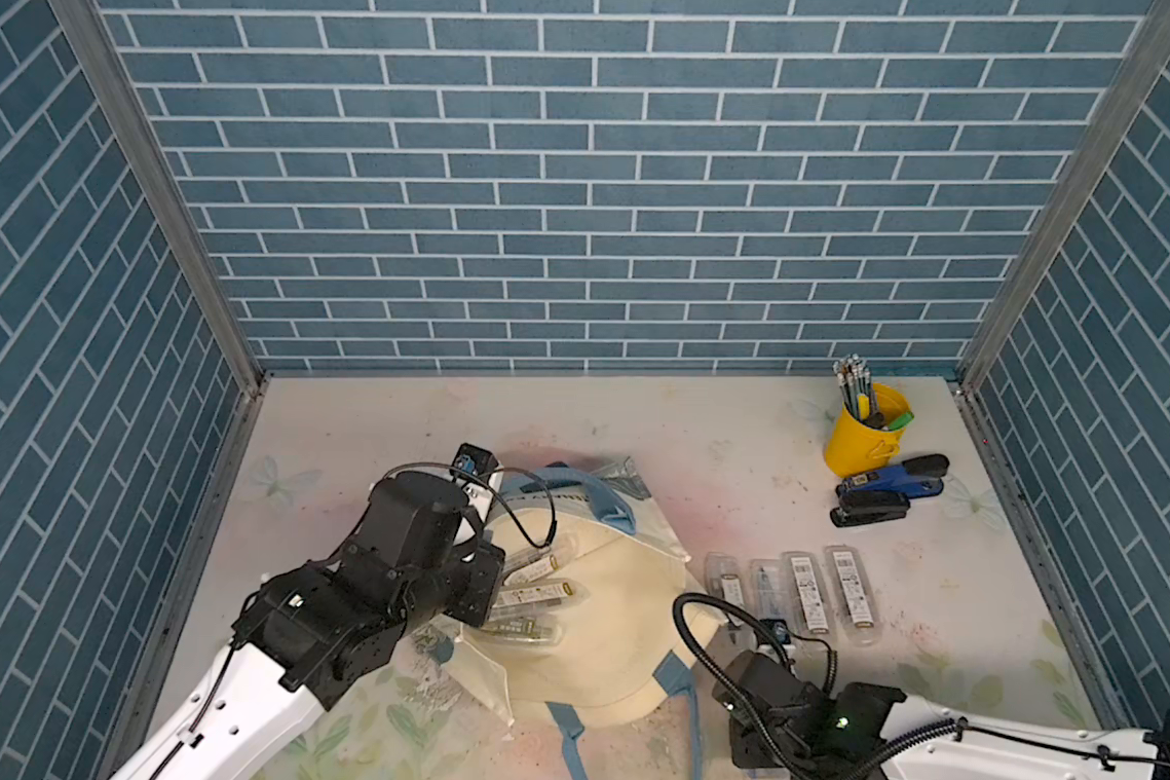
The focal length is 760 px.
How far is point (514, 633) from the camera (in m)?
0.920
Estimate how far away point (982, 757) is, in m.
0.534
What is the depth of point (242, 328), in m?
1.211
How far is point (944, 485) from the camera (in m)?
1.103
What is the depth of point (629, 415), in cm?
120.2
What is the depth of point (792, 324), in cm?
120.9
